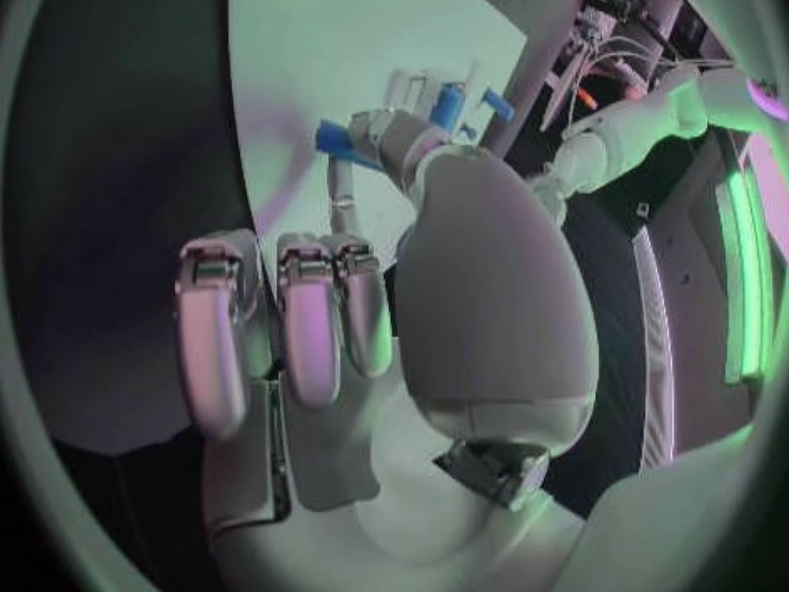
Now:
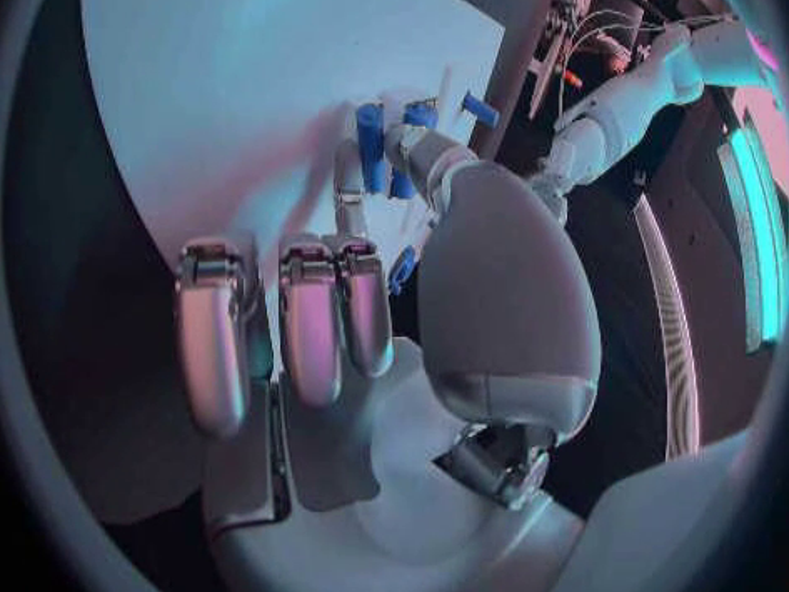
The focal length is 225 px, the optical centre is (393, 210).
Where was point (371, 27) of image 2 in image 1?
[425, 16]
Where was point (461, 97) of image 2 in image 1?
[483, 89]
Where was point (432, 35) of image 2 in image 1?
[467, 32]
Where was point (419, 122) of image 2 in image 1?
[451, 98]
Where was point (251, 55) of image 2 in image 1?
[344, 13]
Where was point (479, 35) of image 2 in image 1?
[504, 40]
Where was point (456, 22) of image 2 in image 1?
[486, 25]
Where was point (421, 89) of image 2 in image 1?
[452, 74]
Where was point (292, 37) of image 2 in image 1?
[373, 9]
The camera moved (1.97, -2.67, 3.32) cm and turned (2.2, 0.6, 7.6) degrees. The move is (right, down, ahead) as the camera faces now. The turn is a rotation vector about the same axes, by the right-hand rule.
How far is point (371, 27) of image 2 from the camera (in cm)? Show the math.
In image 1: (425, 16)
Lens distortion: too large to triangulate
Depth by eye ≈ 11.3 cm
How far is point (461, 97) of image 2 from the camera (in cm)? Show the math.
In image 1: (483, 89)
Lens distortion: too large to triangulate
Depth by eye ≈ 25.1 cm
